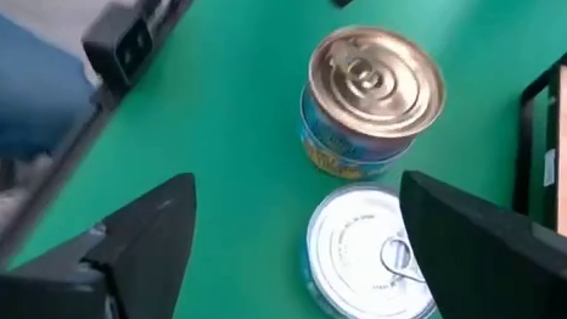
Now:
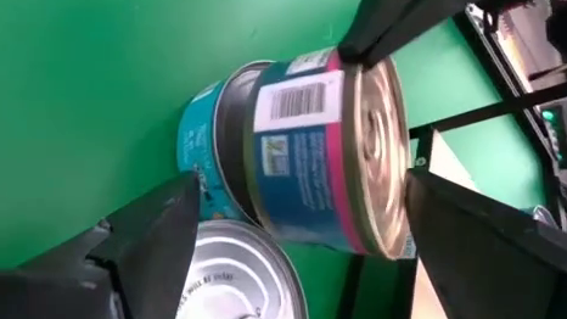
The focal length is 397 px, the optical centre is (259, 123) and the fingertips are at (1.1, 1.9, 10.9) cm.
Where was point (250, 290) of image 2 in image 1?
[389, 220]
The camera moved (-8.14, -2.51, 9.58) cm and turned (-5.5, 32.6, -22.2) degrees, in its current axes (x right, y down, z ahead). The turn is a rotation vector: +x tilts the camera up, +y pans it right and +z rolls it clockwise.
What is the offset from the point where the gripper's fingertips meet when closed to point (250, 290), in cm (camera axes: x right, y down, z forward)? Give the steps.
Match in image 1: (389, 220)
Lens distortion: small
Corrected for the turn = (389, 220) rotated by (5.5, -32.6, 22.2) degrees = (123, 178)
Shift in x = 123 − 250 = -127 px
Pixels from centre = 123 − 259 = -136 px
Depth = (focal length × move right − pixels from centre × move ahead) ÷ shift = (397 × (-8.14) − (-136) × 9.58) ÷ (-127) = (-3231.58 − (-1302.88)) ÷ (-127) = -1928.7 ÷ (-127) = 15.2 cm
Right of the camera = (x − centre x) × depth ÷ focal length = (250 − 259) × 15.2 ÷ 397 = -0.3 cm
Down from the camera = (y − centre y) × depth ÷ focal length = (290 − 123) × 15.2 ÷ 397 = 6.4 cm
From the fingertips = (right, down, depth) − fingertips = (-0.3, 6.4, 15.2) − (1.1, 1.9, 10.9) = (-1.4, 4.5, 4.3) cm
Between the fingers? no
